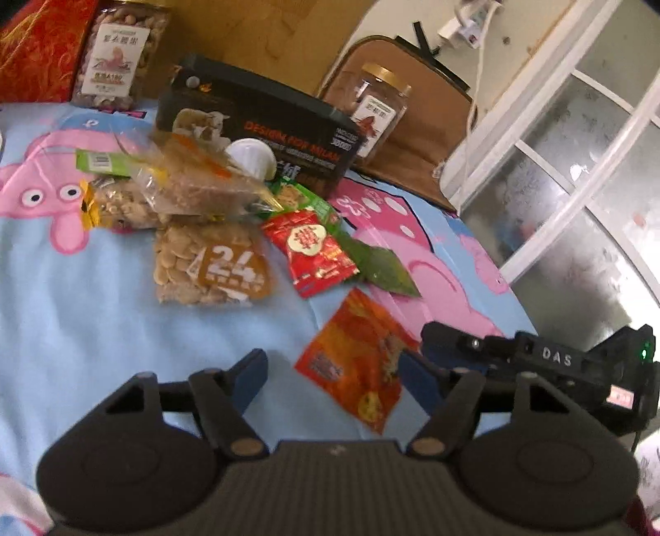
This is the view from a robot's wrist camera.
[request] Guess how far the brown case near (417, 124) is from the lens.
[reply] 56.7cm.
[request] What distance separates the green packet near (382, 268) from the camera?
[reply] 26.8cm.
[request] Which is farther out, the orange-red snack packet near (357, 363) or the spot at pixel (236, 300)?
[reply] The orange-red snack packet near (357, 363).
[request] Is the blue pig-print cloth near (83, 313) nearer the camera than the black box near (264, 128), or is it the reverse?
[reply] The blue pig-print cloth.
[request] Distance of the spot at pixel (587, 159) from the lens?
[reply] 45.7cm.
